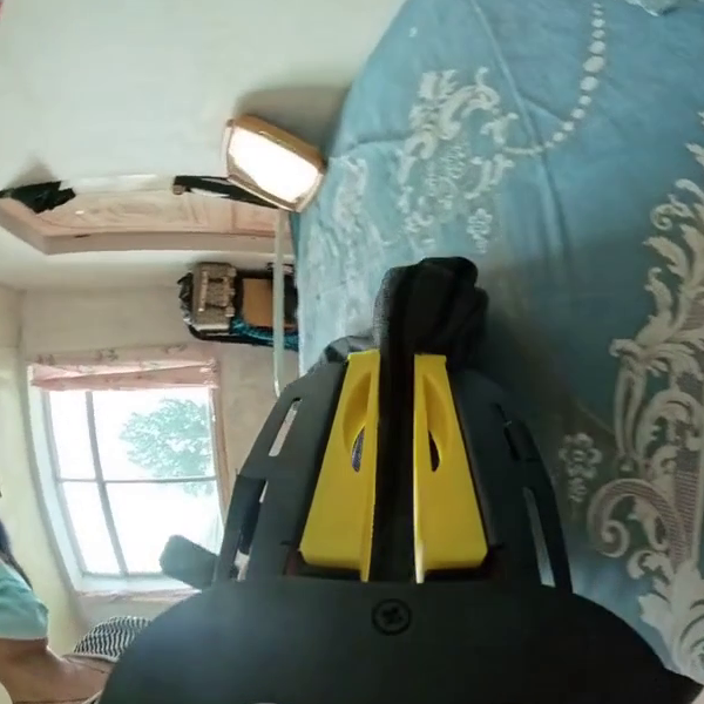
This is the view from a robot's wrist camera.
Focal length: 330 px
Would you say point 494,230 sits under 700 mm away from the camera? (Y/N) Y
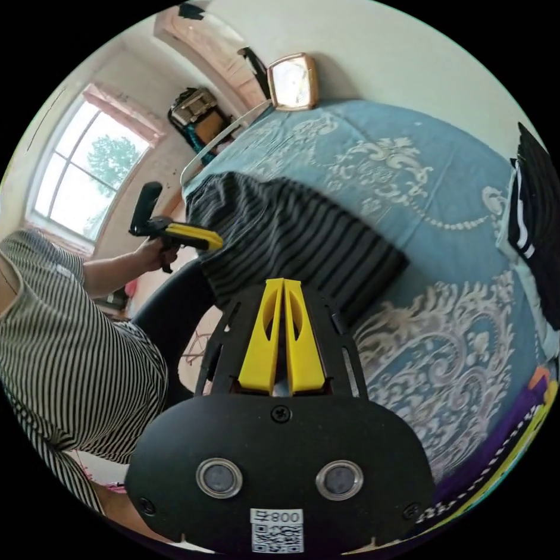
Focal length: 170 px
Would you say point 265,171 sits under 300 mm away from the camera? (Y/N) N
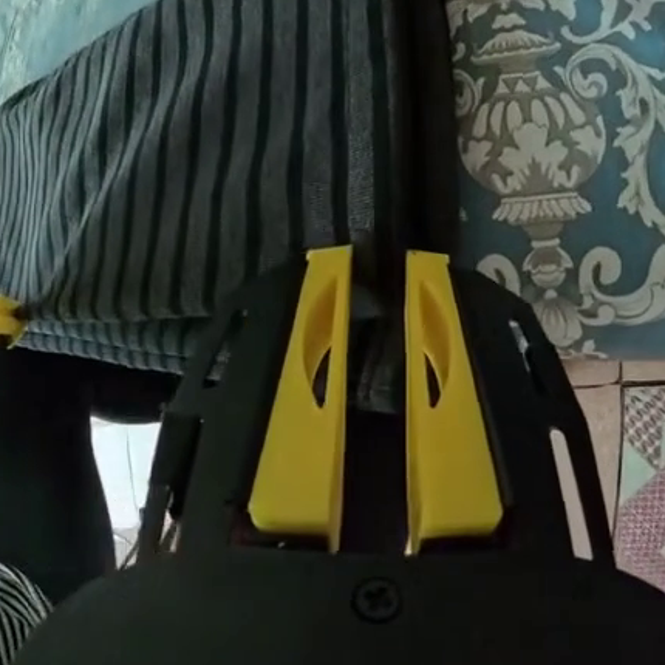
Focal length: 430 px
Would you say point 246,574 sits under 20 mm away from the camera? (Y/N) N
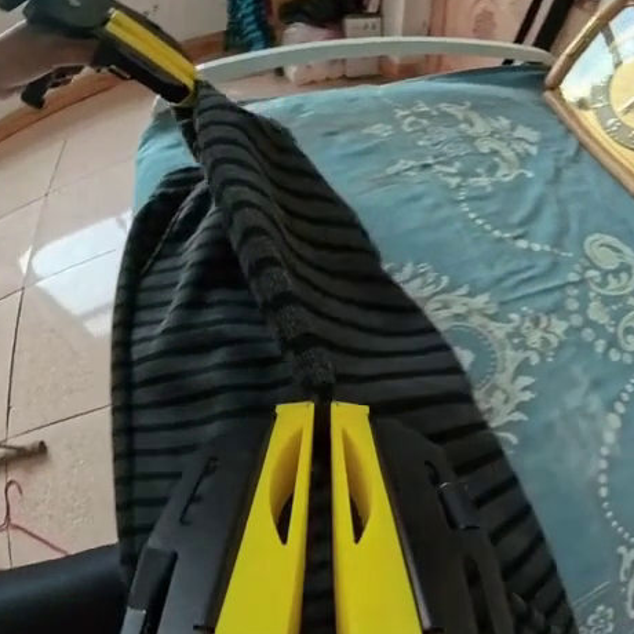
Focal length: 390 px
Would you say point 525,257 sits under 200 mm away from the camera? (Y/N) N
